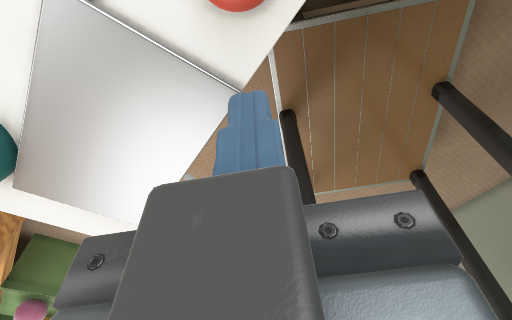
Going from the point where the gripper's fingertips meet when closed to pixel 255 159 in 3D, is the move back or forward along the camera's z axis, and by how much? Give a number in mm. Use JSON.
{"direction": "back", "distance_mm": 50}

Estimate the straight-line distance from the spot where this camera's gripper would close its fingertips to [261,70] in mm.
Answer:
910

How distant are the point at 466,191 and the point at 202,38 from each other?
1.787m

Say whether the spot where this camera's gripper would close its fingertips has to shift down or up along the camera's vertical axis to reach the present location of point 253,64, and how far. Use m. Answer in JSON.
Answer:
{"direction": "up", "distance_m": 0.047}

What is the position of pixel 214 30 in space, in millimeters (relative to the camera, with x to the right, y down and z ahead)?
(-29, -90, 196)

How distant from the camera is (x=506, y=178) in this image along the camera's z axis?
1.459 metres

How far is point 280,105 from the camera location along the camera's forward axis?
95.7 centimetres

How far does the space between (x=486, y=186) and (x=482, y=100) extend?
61.3cm

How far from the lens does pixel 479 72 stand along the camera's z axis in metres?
1.050

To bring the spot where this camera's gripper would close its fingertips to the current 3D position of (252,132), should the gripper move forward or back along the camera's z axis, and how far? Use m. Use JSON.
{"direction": "back", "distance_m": 0.036}

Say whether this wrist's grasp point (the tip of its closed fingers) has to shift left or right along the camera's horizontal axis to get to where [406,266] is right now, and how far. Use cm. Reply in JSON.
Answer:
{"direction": "right", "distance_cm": 3.4}

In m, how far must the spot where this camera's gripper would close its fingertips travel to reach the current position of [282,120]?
0.785

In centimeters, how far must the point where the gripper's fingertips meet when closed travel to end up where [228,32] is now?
7.7

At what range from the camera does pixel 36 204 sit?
314 millimetres

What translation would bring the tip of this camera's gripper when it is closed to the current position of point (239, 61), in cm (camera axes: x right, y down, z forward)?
(-1.0, -4.8, 5.5)

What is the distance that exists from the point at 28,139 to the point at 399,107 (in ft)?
3.356

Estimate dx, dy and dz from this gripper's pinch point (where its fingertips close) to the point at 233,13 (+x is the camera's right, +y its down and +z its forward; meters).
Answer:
(-0.013, -0.073, 0.033)

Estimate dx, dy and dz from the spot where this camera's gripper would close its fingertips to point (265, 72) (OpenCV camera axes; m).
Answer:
(0.037, -0.292, 0.865)

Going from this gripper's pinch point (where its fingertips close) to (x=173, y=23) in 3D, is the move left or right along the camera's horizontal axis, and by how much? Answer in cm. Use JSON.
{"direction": "left", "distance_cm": 5.4}

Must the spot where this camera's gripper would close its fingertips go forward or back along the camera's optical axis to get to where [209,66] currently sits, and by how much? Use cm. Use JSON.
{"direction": "forward", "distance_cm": 5.7}
